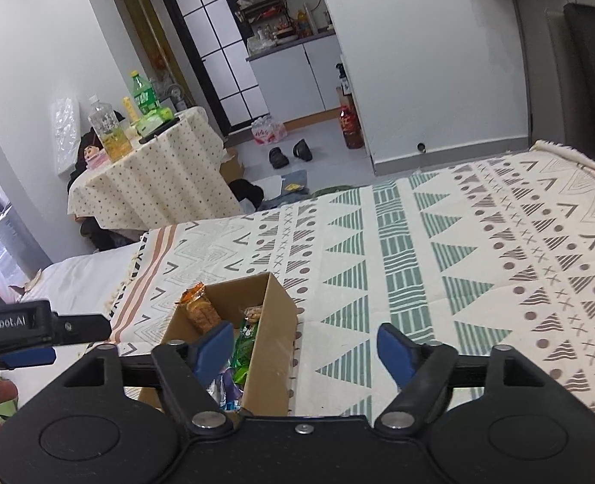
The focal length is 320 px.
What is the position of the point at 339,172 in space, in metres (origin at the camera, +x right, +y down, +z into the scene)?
(0.243, -0.403, 1.819)

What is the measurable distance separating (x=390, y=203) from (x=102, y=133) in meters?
0.839

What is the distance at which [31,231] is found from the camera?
137.2 cm

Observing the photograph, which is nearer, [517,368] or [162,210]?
[517,368]

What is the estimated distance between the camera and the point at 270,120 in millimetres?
2652

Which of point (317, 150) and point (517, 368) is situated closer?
point (517, 368)

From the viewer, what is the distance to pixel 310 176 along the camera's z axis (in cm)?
189.4

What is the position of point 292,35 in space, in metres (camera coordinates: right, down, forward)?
(-0.051, -1.819, 2.404)

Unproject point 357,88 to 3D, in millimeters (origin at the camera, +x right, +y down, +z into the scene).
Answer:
(292, -757, 1442)

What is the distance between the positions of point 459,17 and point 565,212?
1.229 m

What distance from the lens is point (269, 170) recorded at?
7.134 feet

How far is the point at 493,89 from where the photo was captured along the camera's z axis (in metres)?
1.257

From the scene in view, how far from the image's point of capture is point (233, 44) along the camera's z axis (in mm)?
2723

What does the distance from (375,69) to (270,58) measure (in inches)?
54.19

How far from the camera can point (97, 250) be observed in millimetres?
1439

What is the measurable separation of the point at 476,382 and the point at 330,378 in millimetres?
316

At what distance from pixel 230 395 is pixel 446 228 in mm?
422

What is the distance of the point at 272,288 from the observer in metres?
0.394

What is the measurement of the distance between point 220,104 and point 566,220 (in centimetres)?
337.7

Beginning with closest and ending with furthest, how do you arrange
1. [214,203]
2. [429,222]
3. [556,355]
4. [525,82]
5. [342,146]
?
[556,355]
[429,222]
[214,203]
[525,82]
[342,146]

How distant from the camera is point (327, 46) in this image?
225.1cm

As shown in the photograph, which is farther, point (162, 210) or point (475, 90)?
point (475, 90)

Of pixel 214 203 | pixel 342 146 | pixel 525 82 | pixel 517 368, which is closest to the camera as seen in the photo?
pixel 517 368
